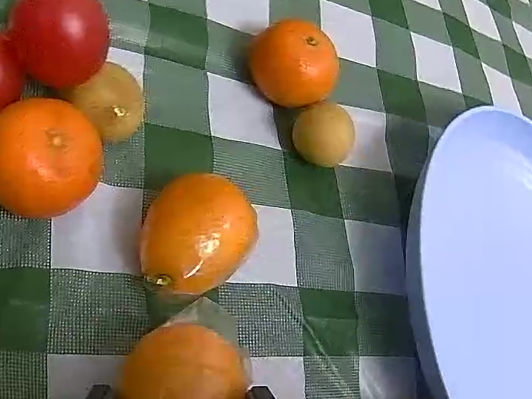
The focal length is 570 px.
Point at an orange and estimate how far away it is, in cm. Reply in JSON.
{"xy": [39, 150], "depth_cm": 16.0}
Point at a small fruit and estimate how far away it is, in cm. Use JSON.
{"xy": [201, 225], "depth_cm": 17.8}
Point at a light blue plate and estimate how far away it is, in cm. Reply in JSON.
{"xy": [517, 305], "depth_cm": 26.8}
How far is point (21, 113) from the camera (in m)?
0.161
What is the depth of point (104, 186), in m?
0.197
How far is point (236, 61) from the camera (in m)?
0.236
